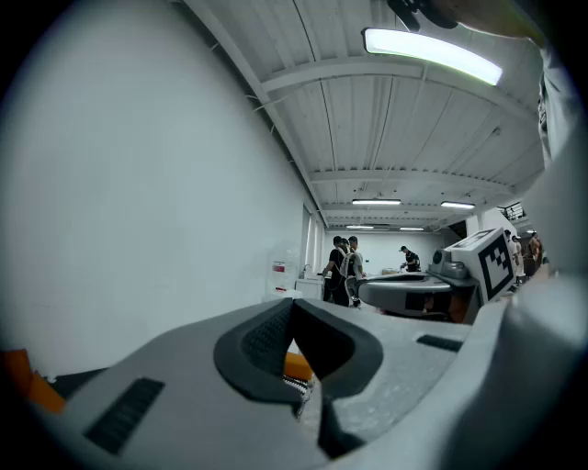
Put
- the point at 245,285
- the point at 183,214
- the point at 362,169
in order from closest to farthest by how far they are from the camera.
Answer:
1. the point at 183,214
2. the point at 245,285
3. the point at 362,169

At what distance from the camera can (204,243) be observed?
0.815m

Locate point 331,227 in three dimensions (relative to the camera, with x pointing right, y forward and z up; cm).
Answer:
(156.1, 537.8, 17.8)

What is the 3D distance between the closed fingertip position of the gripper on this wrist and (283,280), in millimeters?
1355

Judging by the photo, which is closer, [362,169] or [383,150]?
[383,150]

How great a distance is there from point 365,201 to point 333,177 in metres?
1.240

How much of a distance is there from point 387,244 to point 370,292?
586.4 centimetres

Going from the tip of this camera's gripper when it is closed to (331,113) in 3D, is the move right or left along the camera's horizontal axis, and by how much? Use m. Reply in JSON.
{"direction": "right", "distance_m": 0.516}

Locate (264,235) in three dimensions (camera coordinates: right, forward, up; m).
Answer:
(-0.309, 1.537, -0.042)

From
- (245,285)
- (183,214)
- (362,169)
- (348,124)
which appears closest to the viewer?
(183,214)

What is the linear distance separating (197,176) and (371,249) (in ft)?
18.505

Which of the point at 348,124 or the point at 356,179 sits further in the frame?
the point at 356,179

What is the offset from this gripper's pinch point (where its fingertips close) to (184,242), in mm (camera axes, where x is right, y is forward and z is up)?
(-623, 570, -11)

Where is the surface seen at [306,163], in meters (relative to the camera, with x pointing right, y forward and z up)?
(0.303, 2.698, 1.406)

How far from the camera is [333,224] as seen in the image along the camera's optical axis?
5.382 meters

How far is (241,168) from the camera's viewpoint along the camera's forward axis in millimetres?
1155

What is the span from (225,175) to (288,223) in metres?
1.366

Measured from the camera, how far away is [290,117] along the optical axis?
5.209 ft

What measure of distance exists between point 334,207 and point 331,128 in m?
3.054

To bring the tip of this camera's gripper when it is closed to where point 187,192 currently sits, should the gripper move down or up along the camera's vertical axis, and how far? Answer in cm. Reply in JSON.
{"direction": "up", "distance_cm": 28.7}

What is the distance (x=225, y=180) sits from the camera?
3.231 ft

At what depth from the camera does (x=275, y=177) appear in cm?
179.8

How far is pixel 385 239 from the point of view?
4.784 meters

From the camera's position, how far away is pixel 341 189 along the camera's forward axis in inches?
145.68

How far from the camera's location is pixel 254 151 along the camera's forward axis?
1.324m

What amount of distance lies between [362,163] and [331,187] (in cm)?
120.9

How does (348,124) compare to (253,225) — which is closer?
(253,225)
